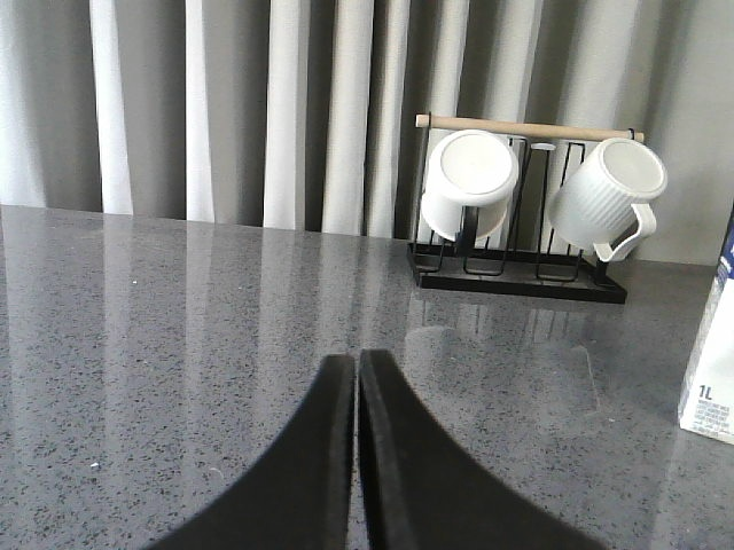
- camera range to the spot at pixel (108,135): 76 cm
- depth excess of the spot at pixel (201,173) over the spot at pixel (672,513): 47 cm
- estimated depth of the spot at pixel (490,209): 56 cm
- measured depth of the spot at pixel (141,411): 35 cm
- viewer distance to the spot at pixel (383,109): 74 cm
